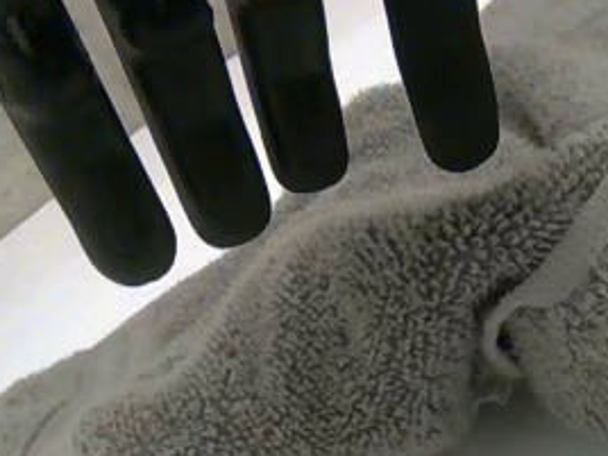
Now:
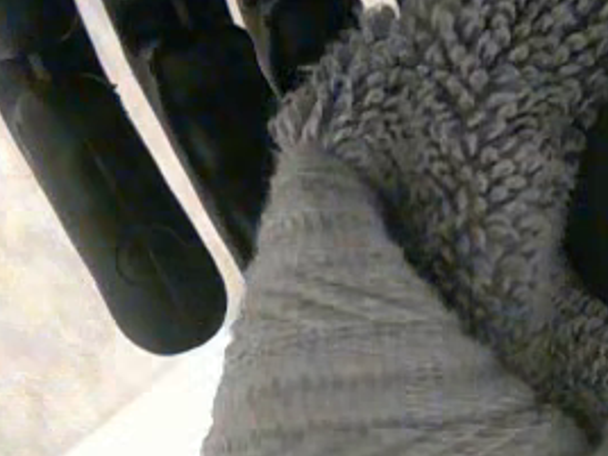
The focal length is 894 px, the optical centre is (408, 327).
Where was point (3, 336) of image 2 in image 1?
out of view
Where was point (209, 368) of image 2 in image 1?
hidden
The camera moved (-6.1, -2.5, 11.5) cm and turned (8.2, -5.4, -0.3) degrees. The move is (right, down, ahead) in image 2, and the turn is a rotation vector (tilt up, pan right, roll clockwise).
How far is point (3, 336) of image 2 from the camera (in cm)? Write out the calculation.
Match in image 1: out of view, so can't triangulate
Estimated depth ≈ 53.7 cm
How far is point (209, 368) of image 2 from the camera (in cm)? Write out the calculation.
Match in image 1: hidden, so can't triangulate
Estimated depth ≈ 55.4 cm
